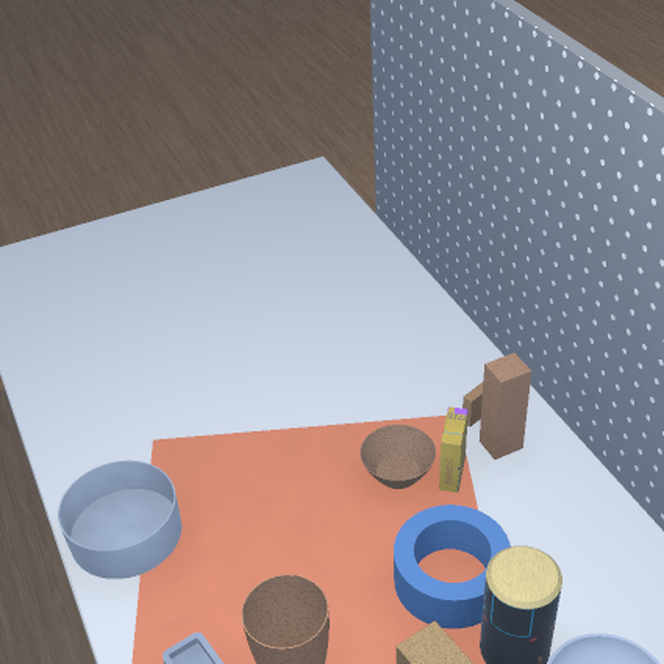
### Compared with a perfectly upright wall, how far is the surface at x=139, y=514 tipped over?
90 degrees

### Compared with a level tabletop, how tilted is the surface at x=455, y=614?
90 degrees

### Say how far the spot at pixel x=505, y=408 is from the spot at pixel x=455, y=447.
0.076 metres

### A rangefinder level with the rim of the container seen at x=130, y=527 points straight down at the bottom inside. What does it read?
0.044 metres

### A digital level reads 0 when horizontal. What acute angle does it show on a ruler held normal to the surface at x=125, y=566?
2 degrees

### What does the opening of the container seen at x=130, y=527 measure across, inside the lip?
0.117 metres

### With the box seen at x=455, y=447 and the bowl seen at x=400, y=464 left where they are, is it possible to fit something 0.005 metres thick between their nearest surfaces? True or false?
True

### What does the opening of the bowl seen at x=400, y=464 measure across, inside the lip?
0.081 metres

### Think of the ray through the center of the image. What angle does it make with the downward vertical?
50 degrees

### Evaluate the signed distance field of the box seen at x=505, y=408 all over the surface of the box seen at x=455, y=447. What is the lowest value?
0.027 metres

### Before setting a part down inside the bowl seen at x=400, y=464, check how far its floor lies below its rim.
0.032 metres

